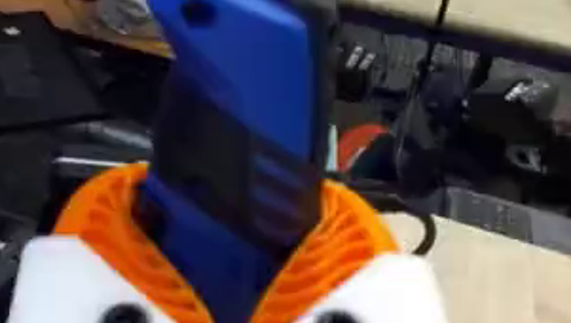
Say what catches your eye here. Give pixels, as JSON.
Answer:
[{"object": "screwdriver", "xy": [236, 151]}]

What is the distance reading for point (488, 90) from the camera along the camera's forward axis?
9.093ft

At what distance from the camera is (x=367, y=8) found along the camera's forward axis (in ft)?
6.650

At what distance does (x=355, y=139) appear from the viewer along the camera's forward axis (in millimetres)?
1079

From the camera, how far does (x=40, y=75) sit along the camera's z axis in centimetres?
97.0

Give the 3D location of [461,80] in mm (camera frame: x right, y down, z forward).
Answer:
(749, -349, 3058)

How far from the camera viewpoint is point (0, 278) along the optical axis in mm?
349

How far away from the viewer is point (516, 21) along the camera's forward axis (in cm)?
199.6

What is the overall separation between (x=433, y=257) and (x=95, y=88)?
50.5 centimetres

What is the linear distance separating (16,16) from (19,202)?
3.155ft

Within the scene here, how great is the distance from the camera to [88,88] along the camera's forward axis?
958mm

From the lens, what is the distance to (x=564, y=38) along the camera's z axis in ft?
6.296

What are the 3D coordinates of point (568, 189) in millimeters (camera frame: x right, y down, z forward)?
(867, 82, 2253)
